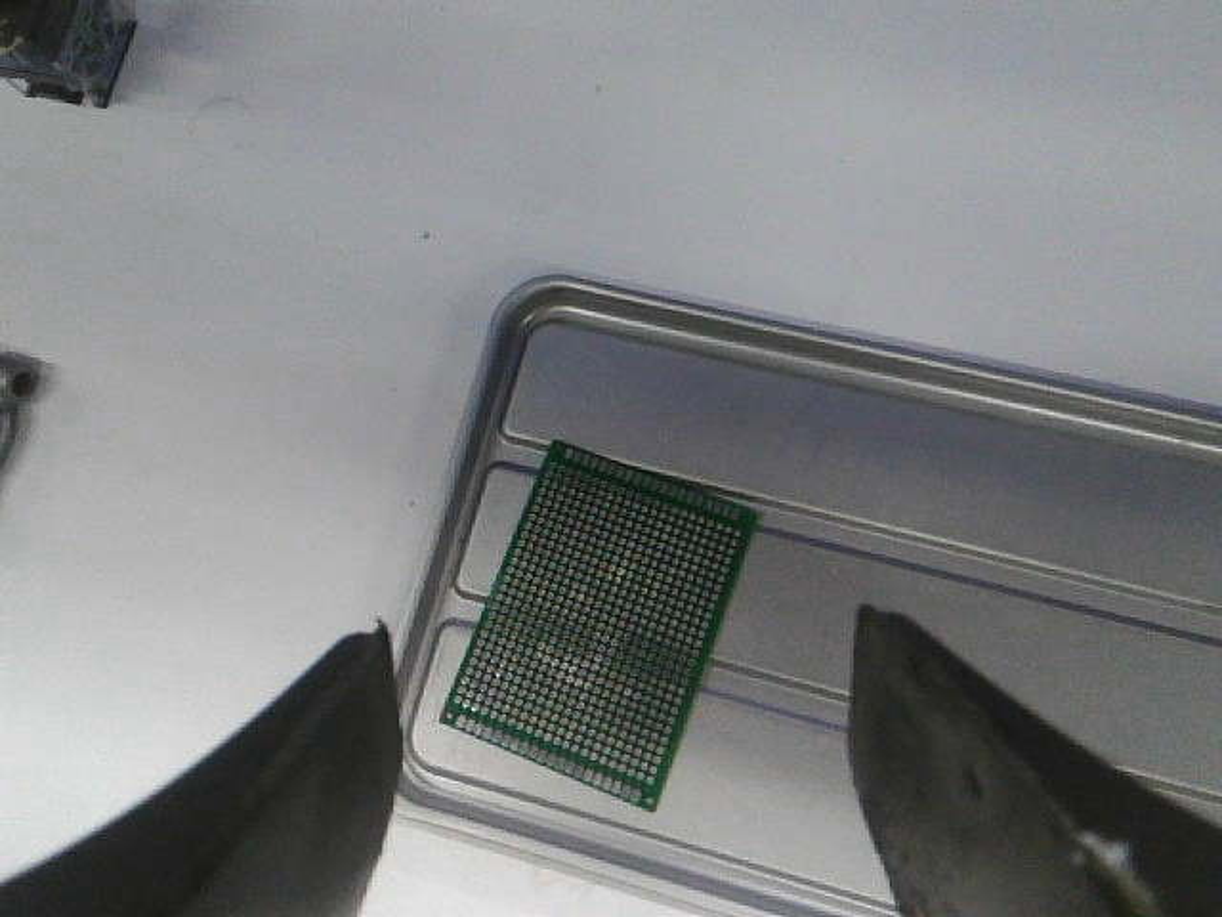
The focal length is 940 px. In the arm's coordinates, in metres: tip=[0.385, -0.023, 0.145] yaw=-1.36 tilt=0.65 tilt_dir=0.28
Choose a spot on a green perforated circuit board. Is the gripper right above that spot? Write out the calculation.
Green perforated circuit board: at (596, 631)
Where the gripper would land: (654, 704)
Gap right in the picture ≈ -0.015 m
Gap up in the picture ≈ 0.019 m
Picture right, in the arm's axes = (cos(yaw), sin(yaw)) = (cos(-1.36), sin(-1.36)) = (0.209, -0.978)
Picture up, in the arm's axes = (-sin(yaw), cos(yaw)) = (0.978, 0.209)
Move = gap right × picture right + gap up × picture up = -0.015 × (0.209, -0.978) + 0.019 × (0.978, 0.209) = (0.015, 0.019) m
Goal = tip + move = (0.385, -0.023) + (0.015, 0.019) = (0.400, -0.004) m
Distance to move = √(0.015² + 0.019²) = 0.024 m
Lined up (within 0.02 m)? 0.024 ≥ 0.02, so no
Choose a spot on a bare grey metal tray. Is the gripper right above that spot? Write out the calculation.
Bare grey metal tray: at (1028, 514)
Where the gripper would land: (654, 704)
Gap right in the picture ≈ 0.098 m
Gap up in the picture ≈ 0.046 m
Picture right, in the arm's axes = (cos(yaw), sin(yaw)) = (cos(-1.36), sin(-1.36)) = (0.209, -0.978)
Picture up, in the arm's axes = (-sin(yaw), cos(yaw)) = (0.978, 0.209)
Move = gap right × picture right + gap up × picture up = 0.098 × (0.209, -0.978) + 0.046 × (0.978, 0.209) = (0.065, -0.086) m
Goal = tip + move = (0.385, -0.023) + (0.065, -0.086) = (0.450, -0.109) m
Distance to move = √(0.065² + (-0.086)²) = 0.108 m
Lined up (within 0.02 m)? 0.108 ≥ 0.02, so no
